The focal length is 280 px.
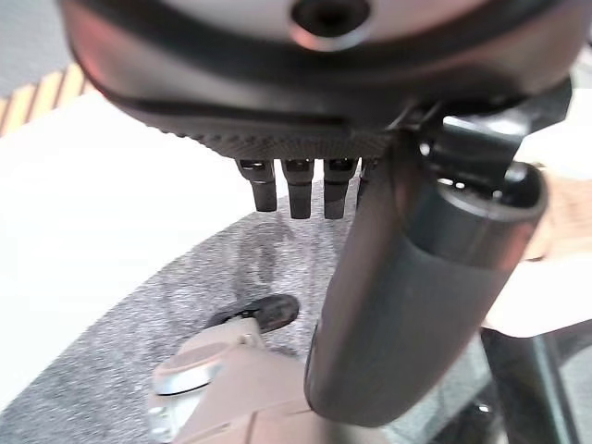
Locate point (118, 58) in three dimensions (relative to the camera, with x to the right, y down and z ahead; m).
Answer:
(-0.034, -0.031, 0.049)

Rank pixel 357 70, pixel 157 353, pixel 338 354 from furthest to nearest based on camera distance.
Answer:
pixel 157 353
pixel 338 354
pixel 357 70

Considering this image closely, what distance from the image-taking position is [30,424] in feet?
1.50

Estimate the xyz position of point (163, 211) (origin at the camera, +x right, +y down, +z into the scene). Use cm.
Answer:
(-30.5, -4.5, 58.0)

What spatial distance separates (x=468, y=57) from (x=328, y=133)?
2.9 cm

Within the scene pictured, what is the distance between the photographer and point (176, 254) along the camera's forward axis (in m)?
0.57

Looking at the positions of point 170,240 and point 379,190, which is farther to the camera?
point 170,240

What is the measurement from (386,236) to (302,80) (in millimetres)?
34

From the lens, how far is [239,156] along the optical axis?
9.1cm

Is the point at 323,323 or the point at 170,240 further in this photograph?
the point at 170,240

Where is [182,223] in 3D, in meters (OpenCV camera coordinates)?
(-0.266, -0.020, 0.583)

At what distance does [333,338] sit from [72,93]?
806mm

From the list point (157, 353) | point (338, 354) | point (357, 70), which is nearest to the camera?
point (357, 70)

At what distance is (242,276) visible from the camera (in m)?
0.59

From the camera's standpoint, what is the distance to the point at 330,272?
625mm

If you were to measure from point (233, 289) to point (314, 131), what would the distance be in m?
0.56

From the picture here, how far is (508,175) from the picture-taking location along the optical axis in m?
0.06

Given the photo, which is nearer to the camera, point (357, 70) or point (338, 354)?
point (357, 70)

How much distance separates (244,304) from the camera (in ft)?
1.89

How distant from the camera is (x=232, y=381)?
23.1 centimetres

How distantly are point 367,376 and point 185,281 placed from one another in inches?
21.85

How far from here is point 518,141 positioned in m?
0.05

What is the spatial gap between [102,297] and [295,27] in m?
0.64
